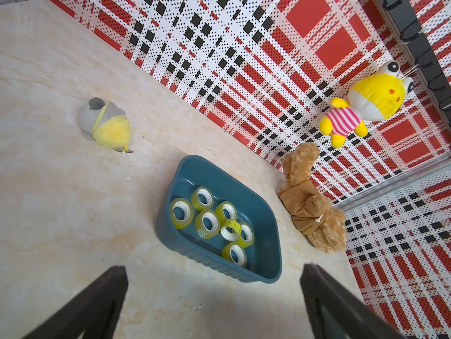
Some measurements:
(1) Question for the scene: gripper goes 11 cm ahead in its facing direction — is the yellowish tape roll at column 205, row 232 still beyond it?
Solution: Yes.
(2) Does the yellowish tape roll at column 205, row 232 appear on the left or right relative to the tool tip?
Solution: Left.
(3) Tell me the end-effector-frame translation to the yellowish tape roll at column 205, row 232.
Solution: Left: 1.3 cm / down: 16.7 cm / forward: 19.7 cm.
